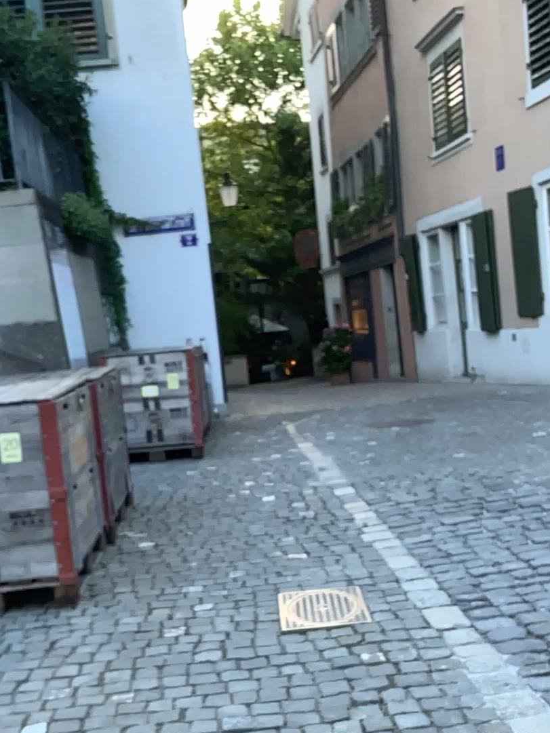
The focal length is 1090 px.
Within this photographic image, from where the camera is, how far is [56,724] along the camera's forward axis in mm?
3399

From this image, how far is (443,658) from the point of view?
372cm

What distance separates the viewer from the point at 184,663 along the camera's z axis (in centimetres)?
389

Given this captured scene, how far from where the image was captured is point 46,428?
15.8ft
